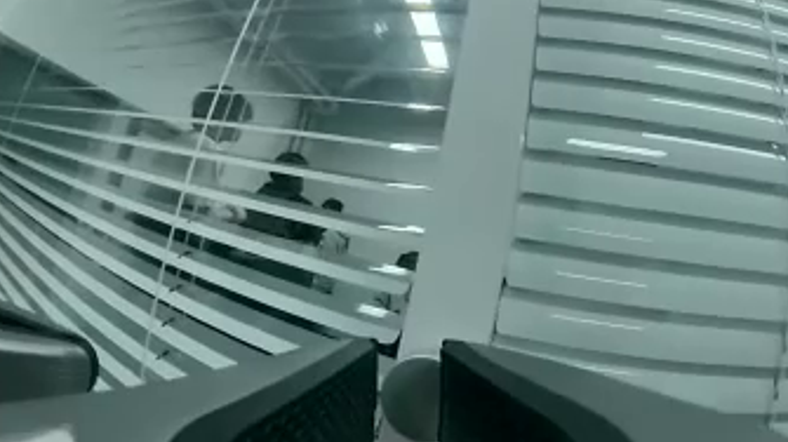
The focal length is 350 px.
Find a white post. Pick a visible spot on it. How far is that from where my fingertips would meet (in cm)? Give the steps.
Where the fingertips would meet: at (394, 346), depth ≈ 10.7 cm
White post: at (488, 55), depth ≈ 15.9 cm
Forward = object depth - fingertip depth = 15.9 - 10.7 = 5.2 cm
Right of the fingertips ≈ 4.0 cm
Down from the fingertips ≈ -11.1 cm
Straight-line distance = √(forward² + right² + down²) = √(5.2² + 4.0² + (-11.1)²) = 12.9 cm
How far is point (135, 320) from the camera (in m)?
0.204
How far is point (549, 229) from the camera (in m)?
0.143
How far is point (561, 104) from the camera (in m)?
0.154
